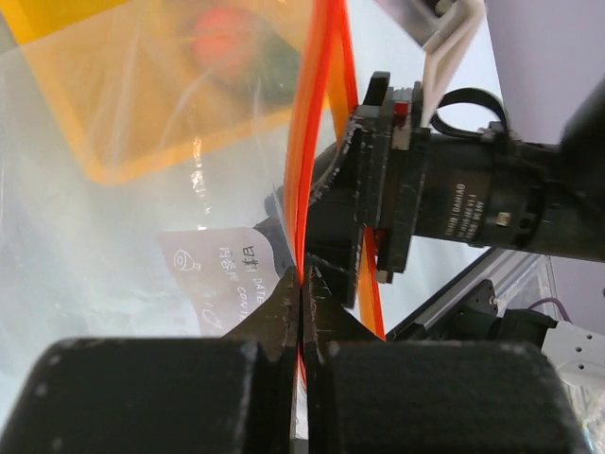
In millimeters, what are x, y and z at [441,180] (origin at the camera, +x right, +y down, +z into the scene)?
(70, -22, 186)

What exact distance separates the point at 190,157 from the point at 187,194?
0.034 metres

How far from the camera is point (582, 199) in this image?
168 millimetres

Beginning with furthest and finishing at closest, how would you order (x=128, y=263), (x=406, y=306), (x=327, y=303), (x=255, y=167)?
(x=406, y=306), (x=255, y=167), (x=128, y=263), (x=327, y=303)

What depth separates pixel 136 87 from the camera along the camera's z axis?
0.306m

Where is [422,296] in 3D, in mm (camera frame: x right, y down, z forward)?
(172, 106, 533)

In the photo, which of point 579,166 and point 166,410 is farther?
point 579,166

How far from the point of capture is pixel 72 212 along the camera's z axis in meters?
0.296

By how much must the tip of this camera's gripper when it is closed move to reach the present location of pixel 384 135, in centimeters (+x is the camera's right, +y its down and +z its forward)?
(3.6, -5.5, 0.9)

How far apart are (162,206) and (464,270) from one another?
1.548 ft

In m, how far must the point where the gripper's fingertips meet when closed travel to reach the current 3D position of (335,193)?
0.046

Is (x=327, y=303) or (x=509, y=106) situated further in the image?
(x=509, y=106)

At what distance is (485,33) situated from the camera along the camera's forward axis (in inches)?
23.65

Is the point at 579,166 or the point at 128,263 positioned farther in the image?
the point at 128,263

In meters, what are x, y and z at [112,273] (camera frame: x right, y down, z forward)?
(-0.162, 0.043, 0.312)

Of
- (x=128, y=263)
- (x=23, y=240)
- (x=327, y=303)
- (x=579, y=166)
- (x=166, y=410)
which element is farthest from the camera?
(x=128, y=263)

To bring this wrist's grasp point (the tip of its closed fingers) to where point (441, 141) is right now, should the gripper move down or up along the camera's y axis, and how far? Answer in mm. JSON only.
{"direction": "up", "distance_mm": 60}

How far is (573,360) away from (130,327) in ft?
1.565

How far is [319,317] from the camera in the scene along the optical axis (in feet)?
0.299

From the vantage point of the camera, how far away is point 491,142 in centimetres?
18.6

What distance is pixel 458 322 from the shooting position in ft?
1.800

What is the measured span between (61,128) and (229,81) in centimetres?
14.3

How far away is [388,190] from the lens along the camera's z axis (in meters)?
0.171

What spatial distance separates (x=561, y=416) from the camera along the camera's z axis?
0.099 ft

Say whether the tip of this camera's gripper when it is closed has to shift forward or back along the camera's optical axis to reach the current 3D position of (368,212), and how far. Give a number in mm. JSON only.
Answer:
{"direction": "forward", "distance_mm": 24}

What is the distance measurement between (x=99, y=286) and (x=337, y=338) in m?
0.291

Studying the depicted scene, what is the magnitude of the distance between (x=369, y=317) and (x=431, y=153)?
92 mm
